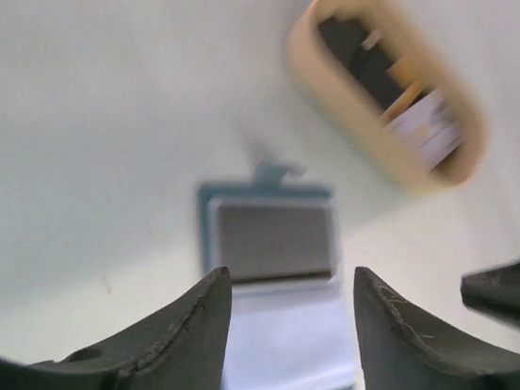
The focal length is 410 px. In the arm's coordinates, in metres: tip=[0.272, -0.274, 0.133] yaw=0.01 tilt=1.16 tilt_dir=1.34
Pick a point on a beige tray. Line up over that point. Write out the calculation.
Beige tray: pixel (339, 91)
Where the gripper would land: (198, 294)
Offset right in the picture ≈ 0.083 m
Offset up in the picture ≈ 0.144 m
Picture right, in the arm's axes = (cos(yaw), sin(yaw)) = (cos(0.01), sin(0.01)) = (1.000, 0.010)
Picture up, in the arm's axes = (-sin(yaw), cos(yaw)) = (-0.010, 1.000)
Move = offset right · picture right + offset up · picture up = 0.083 · (1.000, 0.010) + 0.144 · (-0.010, 1.000) = (0.082, 0.145) m
Goal = tip + move = (0.272, -0.274) + (0.082, 0.145) = (0.354, -0.129) m
Distance to move = √(0.082² + 0.145²) = 0.167 m
Already lined up (within 0.02 m)? 0.167 ≥ 0.02, so no
